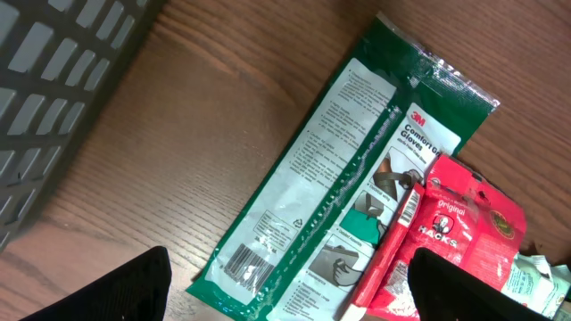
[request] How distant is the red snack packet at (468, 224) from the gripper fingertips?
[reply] About 22.0 cm straight-line.
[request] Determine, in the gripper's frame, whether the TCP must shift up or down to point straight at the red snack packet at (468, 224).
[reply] For pointing at the red snack packet at (468, 224), the required vertical shift in the tool frame is down.
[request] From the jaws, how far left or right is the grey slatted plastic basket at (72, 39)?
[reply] 12.1 cm to the left or so.
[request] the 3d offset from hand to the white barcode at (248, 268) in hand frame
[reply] 3.4 cm to the left, 12.8 cm down and 11.9 cm forward to reach the white barcode at (248, 268).
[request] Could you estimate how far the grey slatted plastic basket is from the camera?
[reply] Its depth is about 16.2 cm.
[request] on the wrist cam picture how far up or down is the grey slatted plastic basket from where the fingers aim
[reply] Just 6.2 cm up.
